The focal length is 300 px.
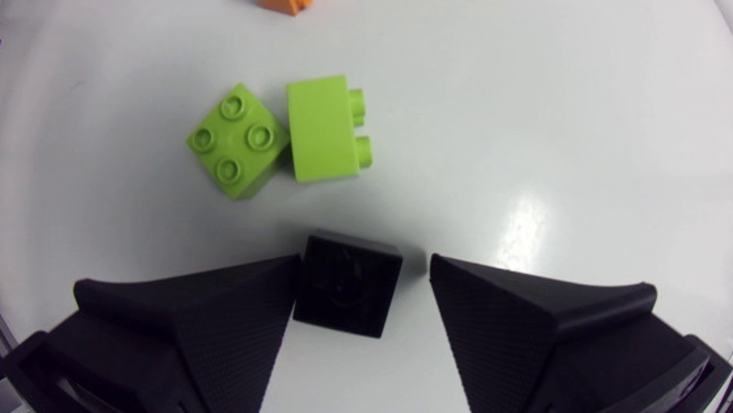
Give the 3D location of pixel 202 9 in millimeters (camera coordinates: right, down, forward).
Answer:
(-84, -97, 110)

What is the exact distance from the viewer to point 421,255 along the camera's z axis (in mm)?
119

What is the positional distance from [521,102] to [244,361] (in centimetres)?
14.5

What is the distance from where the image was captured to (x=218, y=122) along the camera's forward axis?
9.5cm

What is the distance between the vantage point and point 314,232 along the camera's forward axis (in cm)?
11.8

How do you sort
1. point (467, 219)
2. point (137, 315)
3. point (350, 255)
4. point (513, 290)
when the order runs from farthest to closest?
point (467, 219) → point (350, 255) → point (513, 290) → point (137, 315)

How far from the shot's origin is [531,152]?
11.8 cm

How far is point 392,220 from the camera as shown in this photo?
4.65 inches

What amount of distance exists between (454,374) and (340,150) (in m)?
0.116

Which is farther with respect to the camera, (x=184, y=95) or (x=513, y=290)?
(x=184, y=95)

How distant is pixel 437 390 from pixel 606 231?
120mm

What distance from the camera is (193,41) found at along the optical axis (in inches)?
4.35

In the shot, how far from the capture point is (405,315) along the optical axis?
0.396ft

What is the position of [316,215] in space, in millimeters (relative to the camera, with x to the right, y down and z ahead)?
(-20, 4, 117)

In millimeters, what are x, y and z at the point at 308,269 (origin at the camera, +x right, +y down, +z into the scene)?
(-20, 22, 99)

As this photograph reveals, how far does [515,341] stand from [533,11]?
154mm

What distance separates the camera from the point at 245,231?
0.384 feet

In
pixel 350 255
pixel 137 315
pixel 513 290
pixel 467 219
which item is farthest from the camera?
pixel 467 219

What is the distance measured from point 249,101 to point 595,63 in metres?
0.177

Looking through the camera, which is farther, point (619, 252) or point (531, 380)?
point (619, 252)

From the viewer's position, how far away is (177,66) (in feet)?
0.365

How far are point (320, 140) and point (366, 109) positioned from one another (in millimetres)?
39

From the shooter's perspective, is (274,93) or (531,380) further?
(274,93)
